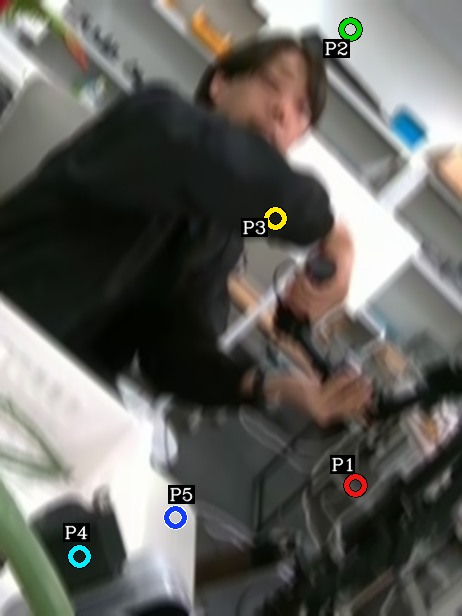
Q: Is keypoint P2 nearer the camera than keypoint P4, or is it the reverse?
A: keypoint P4
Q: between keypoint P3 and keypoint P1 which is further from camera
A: keypoint P1
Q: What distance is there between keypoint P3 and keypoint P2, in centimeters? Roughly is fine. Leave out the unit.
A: 500
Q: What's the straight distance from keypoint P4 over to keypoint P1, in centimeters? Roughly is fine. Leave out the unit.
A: 437
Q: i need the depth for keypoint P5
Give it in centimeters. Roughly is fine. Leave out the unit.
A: 100
